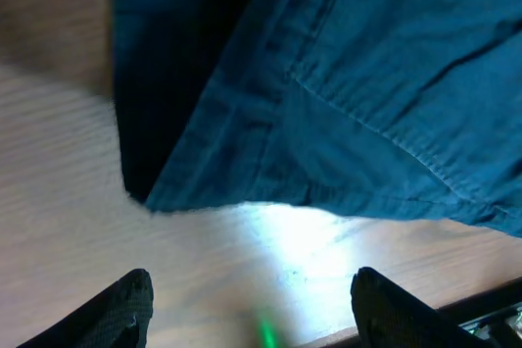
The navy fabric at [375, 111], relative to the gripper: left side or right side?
Right.
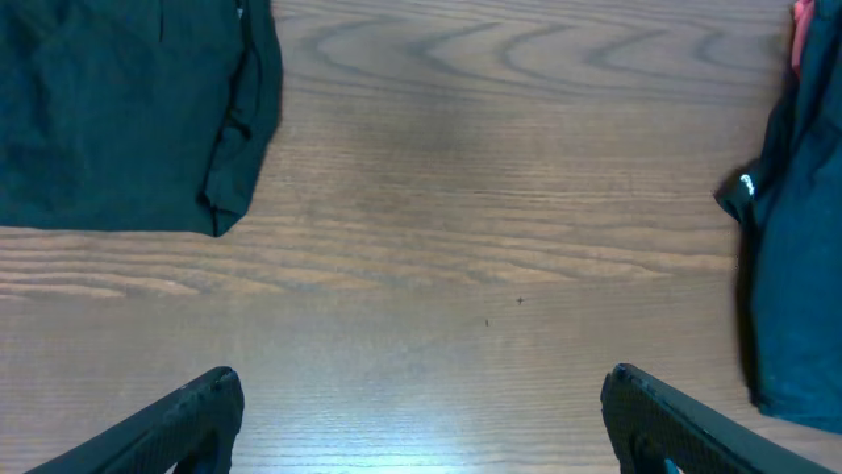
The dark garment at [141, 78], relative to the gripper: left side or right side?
Left.
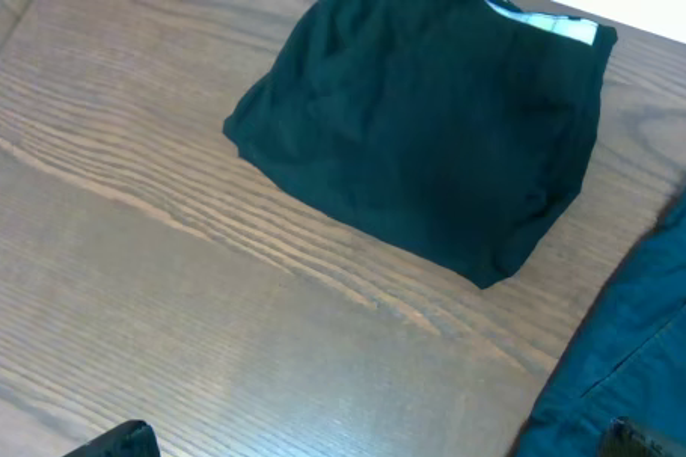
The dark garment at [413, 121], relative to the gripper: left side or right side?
Right.
